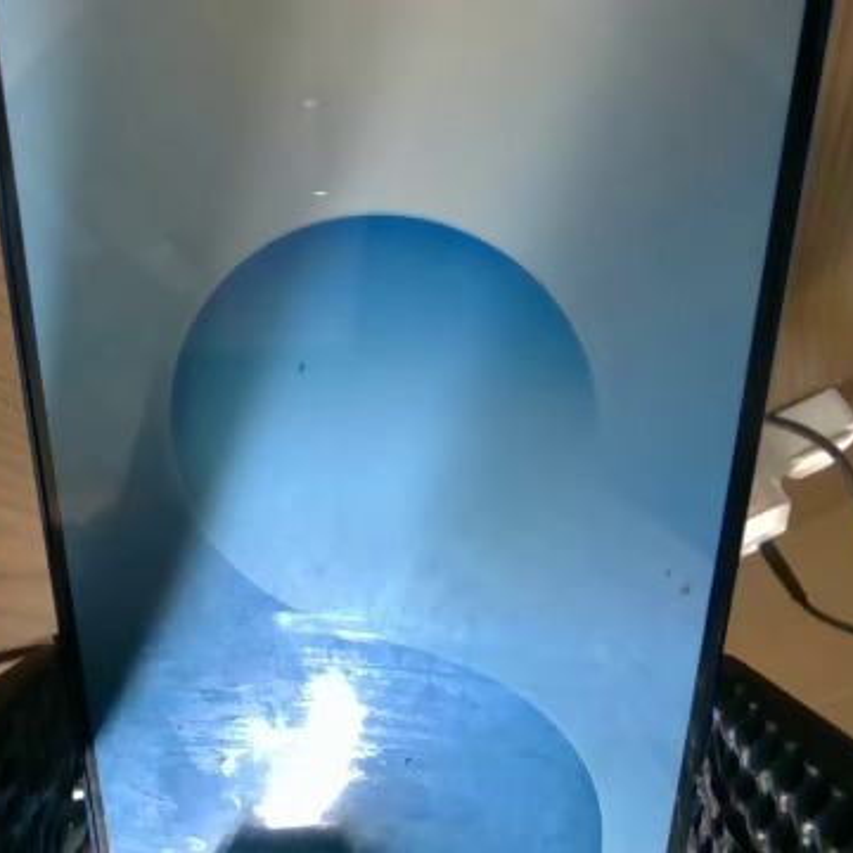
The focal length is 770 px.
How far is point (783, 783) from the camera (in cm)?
7.4
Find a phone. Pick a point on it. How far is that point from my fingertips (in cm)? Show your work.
Where the fingertips would meet: pixel (384, 700), depth ≈ 9.5 cm
Phone: pixel (399, 223), depth ≈ 7.2 cm
Forward = object depth - fingertip depth = 7.2 - 9.5 = -2.3 cm
Right of the fingertips ≈ 0.2 cm
Down from the fingertips ≈ -5.3 cm
Straight-line distance = √(forward² + right² + down²) = √((-2.3)² + 0.2² + (-5.3)²) = 5.8 cm
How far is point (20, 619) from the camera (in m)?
0.331
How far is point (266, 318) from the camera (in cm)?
7.5
